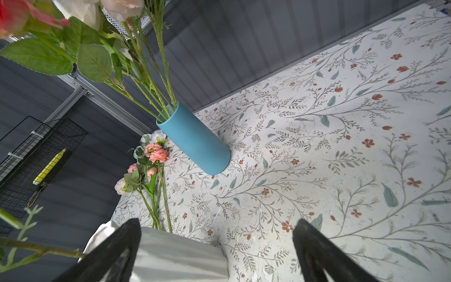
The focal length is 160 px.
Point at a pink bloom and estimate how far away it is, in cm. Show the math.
Location: (158, 155)
Endpoints: (149, 157), (167, 155)
Span in the image = √((167 − 149)² + (157 − 155)²) = 18 px
True span ≈ 7.3 cm
Depth = focal length × true span / span in the image = 160 × 7.3 / 18 = 64.9 cm
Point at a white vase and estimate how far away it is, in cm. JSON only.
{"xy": [173, 257], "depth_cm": 22.4}
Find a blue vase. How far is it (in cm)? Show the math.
Location: (184, 128)
Endpoints: (183, 152), (207, 127)
Span in the image = √((207 − 183)² + (152 − 127)²) = 35 px
True span ≈ 8.3 cm
Depth = focal length × true span / span in the image = 160 × 8.3 / 35 = 37.9 cm
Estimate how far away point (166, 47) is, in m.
0.584
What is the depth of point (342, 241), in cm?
24.2
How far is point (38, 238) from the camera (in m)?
0.556
